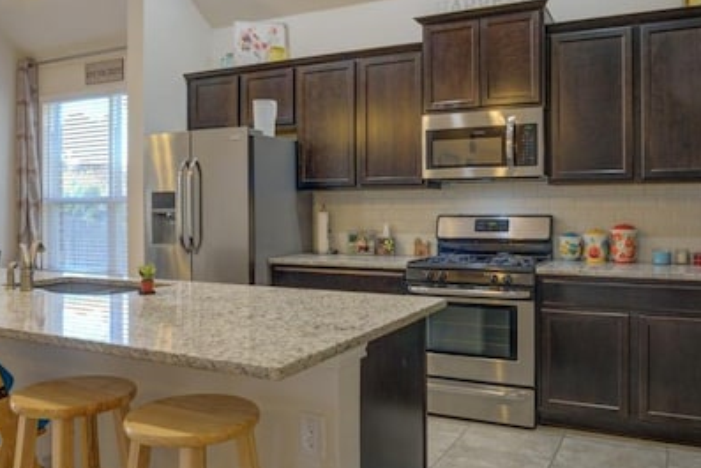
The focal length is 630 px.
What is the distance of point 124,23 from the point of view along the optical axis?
5768 mm

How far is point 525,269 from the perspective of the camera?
11.9 ft

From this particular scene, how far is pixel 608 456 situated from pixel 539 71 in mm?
2163

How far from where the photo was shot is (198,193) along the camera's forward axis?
439 cm

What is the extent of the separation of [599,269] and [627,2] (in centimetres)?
172

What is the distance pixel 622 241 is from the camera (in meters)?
3.87

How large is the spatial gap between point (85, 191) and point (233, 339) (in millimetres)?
5215

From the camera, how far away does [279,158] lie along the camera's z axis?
450 centimetres

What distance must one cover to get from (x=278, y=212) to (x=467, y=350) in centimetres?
164

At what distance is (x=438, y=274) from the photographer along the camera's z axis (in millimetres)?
3835

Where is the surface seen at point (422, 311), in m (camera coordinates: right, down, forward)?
(0.24, 0.26, 2.15)

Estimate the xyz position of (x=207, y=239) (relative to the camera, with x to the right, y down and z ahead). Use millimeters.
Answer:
(-997, 33, 4377)

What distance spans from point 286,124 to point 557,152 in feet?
6.51

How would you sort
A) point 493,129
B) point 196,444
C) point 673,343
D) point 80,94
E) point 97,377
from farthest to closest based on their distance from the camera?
point 80,94, point 493,129, point 673,343, point 97,377, point 196,444

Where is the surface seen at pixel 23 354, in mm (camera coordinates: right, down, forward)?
(-1303, 476, 2514)

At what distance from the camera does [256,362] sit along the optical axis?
56.8 inches

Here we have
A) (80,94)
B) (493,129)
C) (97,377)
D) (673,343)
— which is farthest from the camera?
(80,94)

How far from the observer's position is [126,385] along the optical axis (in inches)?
77.6

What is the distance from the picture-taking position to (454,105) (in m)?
4.03

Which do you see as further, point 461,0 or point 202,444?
point 461,0

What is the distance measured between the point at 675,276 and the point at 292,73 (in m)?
2.90

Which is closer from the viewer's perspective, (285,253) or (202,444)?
(202,444)

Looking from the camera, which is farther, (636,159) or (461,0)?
(461,0)
